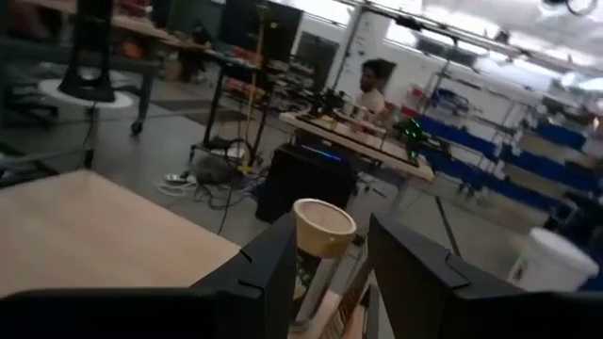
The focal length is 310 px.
[request] Camera-to-surface at (572, 139) range? Answer in a sentence.
[reply] The camera is separated from the surface at (572, 139) by 4.66 meters.
[request] Of the surface at (547, 17) and the surface at (73, 139), which lies nearer to the camera? Answer in a sentence.
[reply] Between the surface at (547, 17) and the surface at (73, 139), the one that comes first in depth is the surface at (73, 139).
[request] How big is the depth gap between the surface at (178, 69) and the surface at (491, 244)? Answer in a sentence.
[reply] With the surface at (491, 244) set to zero depth, the surface at (178, 69) sits at 1.66 meters.
[request] Check whether the distance from the camera to the surface at (544, 63) exceeds 1.9 meters. True or false?
[reply] True.
